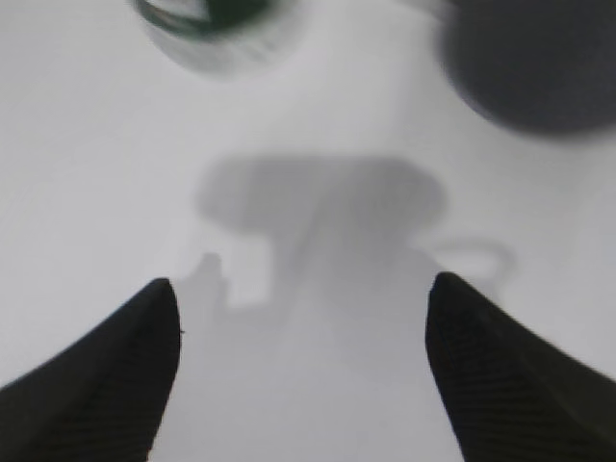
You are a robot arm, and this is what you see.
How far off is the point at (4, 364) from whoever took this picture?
Roughly 0.141 meters

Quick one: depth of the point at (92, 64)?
Roughly 0.173 meters

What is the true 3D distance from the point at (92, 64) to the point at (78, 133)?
Roughly 0.028 meters

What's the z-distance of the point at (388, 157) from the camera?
Roughly 0.162 meters

